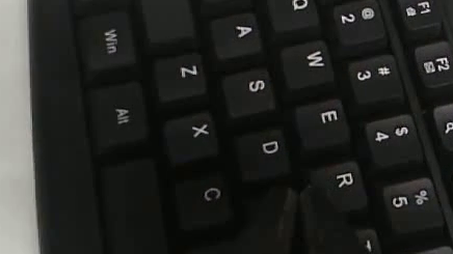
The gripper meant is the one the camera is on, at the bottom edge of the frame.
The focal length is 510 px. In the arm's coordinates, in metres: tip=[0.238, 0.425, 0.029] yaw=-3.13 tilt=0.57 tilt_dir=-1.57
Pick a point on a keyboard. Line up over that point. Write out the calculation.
Keyboard: pixel (293, 38)
Going straight down, the gripper lands at: (294, 247)
Gap right in the image ≈ -0.001 m
Gap up in the image ≈ 0.062 m
Image right, in the arm's axes = (cos(yaw), sin(yaw)) = (cos(-3.13), sin(-3.13)) = (-1.000, -0.012)
Image up, in the arm's axes = (-sin(yaw), cos(yaw)) = (0.012, -1.000)
Move = gap right × image right + gap up × image up = -0.001 × (-1.000, -0.012) + 0.062 × (0.012, -1.000) = (0.002, -0.062) m
Goal = tip + move = (0.238, 0.425) + (0.002, -0.062) = (0.240, 0.363) m
Length of the move = √(0.002² + (-0.062)²) = 0.062 m
Lined up already (within 0.02 m)? 0.062 ≥ 0.02, so no
